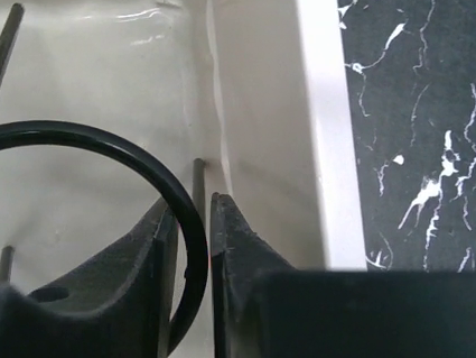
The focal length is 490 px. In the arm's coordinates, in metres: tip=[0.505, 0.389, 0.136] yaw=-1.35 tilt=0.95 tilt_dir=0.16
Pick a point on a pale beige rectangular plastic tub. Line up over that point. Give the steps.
Pale beige rectangular plastic tub: pixel (302, 98)
Spot straight below the gripper: (183, 196)
Gap right in the image ≈ 0.028 m
Gap up in the image ≈ 0.029 m
Image right, in the arm's axes = (cos(yaw), sin(yaw)) = (cos(-1.35), sin(-1.35)) = (0.219, -0.976)
Image up, in the arm's axes = (-sin(yaw), cos(yaw)) = (0.976, 0.219)
Move = gap right × image right + gap up × image up = 0.028 × (0.219, -0.976) + 0.029 × (0.976, 0.219) = (0.034, -0.021) m
Goal = tip + move = (0.505, 0.389) + (0.034, -0.021) = (0.539, 0.368) m
Distance to move = √(0.034² + (-0.021)²) = 0.040 m
Lined up to begin with (within 0.02 m)? 0.040 ≥ 0.02, so no
